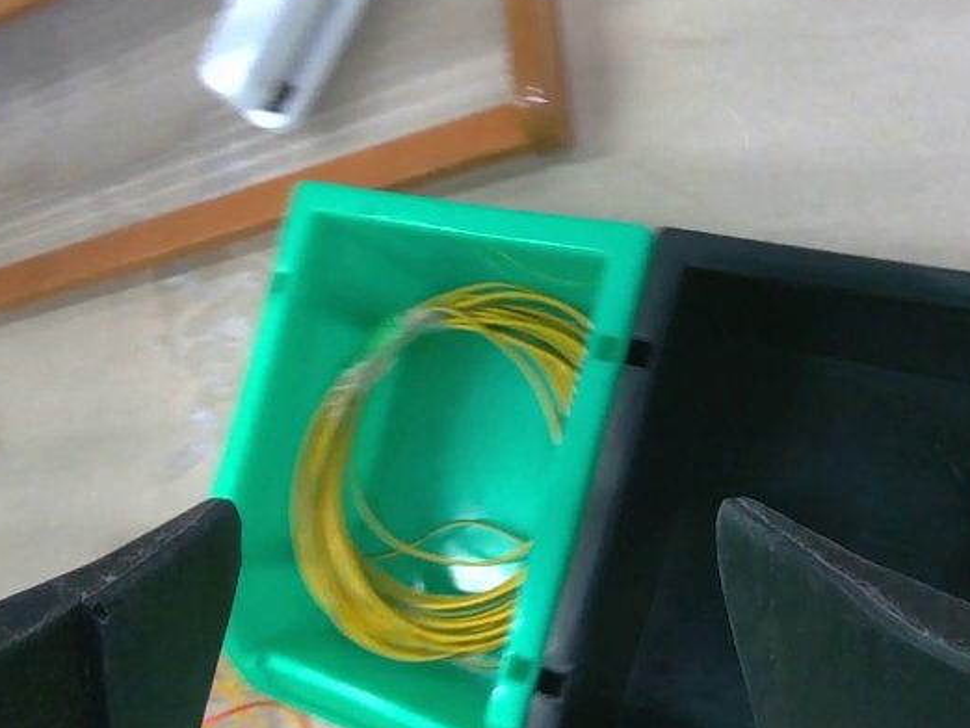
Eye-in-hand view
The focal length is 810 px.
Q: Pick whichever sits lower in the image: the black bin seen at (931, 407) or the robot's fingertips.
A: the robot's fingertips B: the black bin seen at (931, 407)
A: A: the robot's fingertips
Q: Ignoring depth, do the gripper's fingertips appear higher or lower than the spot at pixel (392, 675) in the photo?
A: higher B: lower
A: A: higher
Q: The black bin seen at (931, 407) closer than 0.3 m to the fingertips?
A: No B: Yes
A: B: Yes
